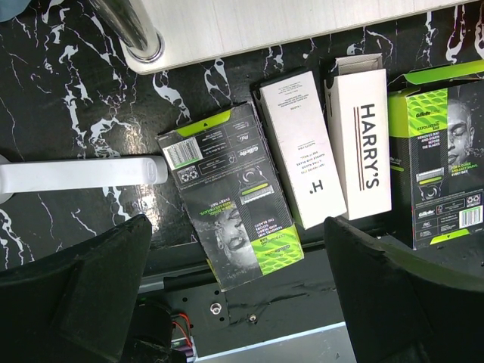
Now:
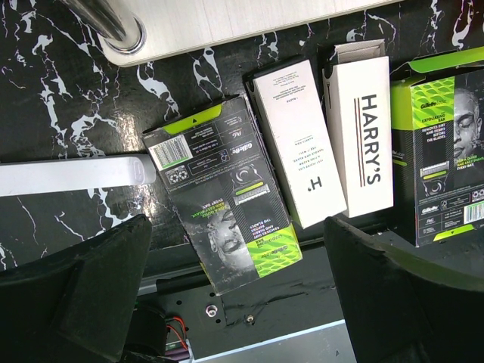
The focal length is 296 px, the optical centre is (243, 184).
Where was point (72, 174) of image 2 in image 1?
[89, 172]
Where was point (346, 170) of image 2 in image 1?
[346, 174]
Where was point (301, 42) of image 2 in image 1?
[304, 55]
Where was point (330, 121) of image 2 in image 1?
[331, 128]
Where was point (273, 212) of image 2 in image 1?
[276, 212]
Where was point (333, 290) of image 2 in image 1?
[333, 291]
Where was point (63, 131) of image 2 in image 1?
[82, 133]
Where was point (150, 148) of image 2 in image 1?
[164, 149]
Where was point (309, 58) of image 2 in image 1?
[312, 70]
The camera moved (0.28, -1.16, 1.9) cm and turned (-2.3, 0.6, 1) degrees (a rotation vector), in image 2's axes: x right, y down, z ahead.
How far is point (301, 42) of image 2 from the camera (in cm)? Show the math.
Match in image 1: (304, 55)
Lens distortion: small
With the camera's turn undone = (304, 55) rotated by (2.3, -0.6, -1) degrees = (299, 40)
Disparity in x = 299 - 301 = -2 px, too small to triangulate
Depth ≈ 30.5 cm
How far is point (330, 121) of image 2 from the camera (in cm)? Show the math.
Match in image 1: (331, 128)
Lens distortion: small
With the camera's turn undone = (331, 128) rotated by (2.3, -0.6, -1) degrees = (327, 114)
Disparity in y = 114 - 121 = -7 px, too small to triangulate
Depth ≈ 31.8 cm
